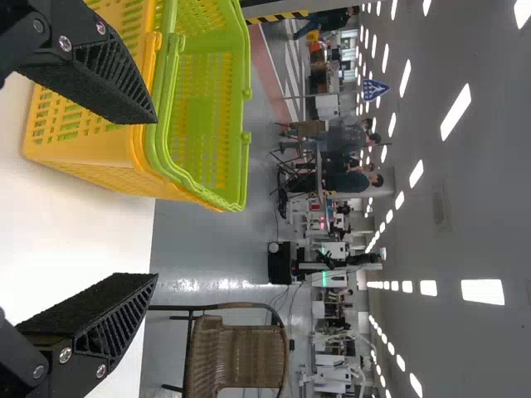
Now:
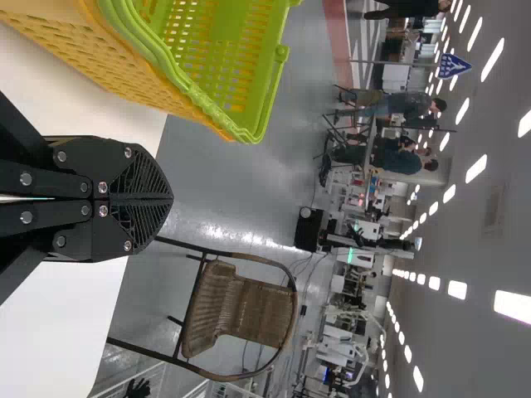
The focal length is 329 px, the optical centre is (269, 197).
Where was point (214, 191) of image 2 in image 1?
[184, 248]
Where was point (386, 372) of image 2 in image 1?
[385, 388]
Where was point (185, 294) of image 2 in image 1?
[175, 357]
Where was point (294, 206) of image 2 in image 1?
[262, 244]
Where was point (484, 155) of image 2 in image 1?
[420, 160]
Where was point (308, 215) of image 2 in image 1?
[276, 249]
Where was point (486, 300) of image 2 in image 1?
[455, 291]
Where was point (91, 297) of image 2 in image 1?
[121, 374]
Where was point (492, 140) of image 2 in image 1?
[423, 146]
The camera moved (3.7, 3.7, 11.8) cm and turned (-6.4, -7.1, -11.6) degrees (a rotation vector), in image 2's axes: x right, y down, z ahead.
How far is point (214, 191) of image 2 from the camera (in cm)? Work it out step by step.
Same point in image 1: (184, 248)
Lens distortion: small
Without the rotation = (184, 248) rotated by (6.4, 7.1, 11.6) degrees = (222, 197)
Parallax in x = 222 - 214 = 8 px, too small to triangulate
Depth by eye ≈ 220.5 cm
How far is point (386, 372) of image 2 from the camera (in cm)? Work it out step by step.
Same point in image 1: (385, 388)
Lens distortion: small
Without the rotation = (385, 388) rotated by (6.4, 7.1, 11.6) degrees = (387, 372)
Parallax in x = 387 - 386 = 1 px, too small to triangulate
Depth by eye ≈ 857.4 cm
